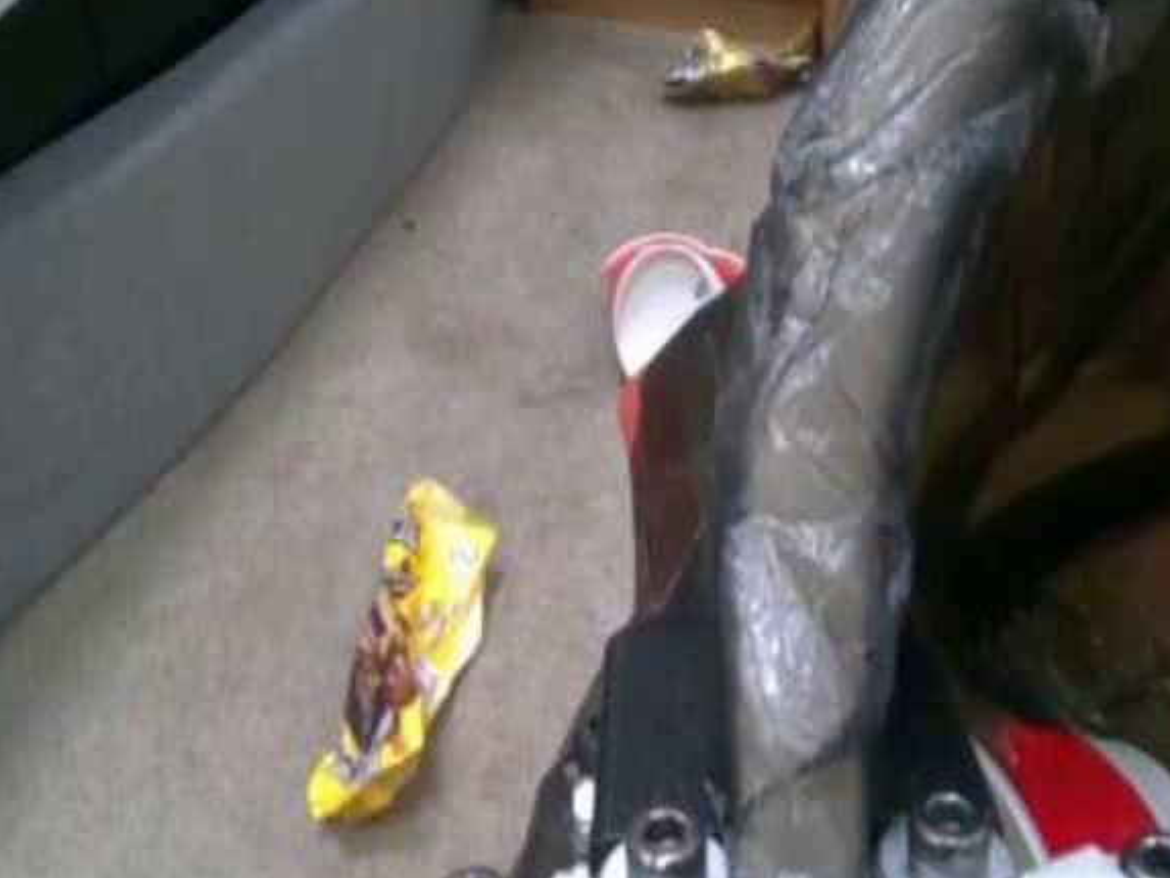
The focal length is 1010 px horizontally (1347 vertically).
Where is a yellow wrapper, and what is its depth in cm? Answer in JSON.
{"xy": [407, 646], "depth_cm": 62.0}
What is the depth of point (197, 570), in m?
0.683
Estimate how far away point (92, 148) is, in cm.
61.9
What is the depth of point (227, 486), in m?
0.733
